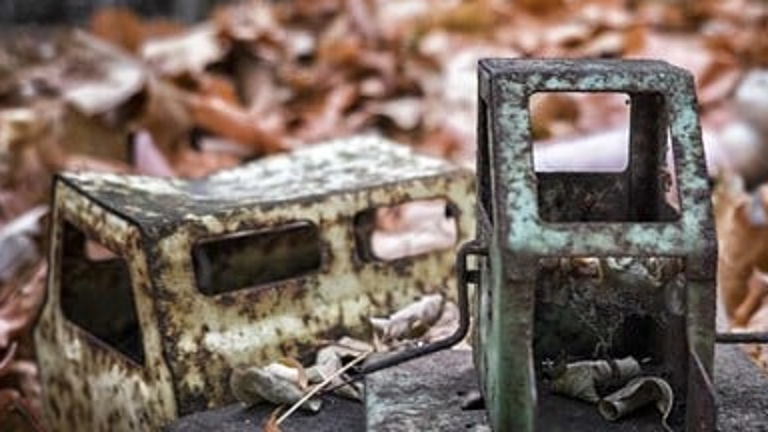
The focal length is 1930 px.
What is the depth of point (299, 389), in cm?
56.4
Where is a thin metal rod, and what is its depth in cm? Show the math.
Location: (441, 341)
Endpoints: (365, 375), (485, 251)
Span in the image = √((485 − 365)² + (375 − 251)²) = 173 px
Real span ≈ 4.6 cm
Depth = focal length × real span / span in the image = 1930 × 4.6 / 173 = 51.3 cm
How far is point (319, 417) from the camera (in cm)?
55.1
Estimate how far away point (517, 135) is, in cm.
49.1
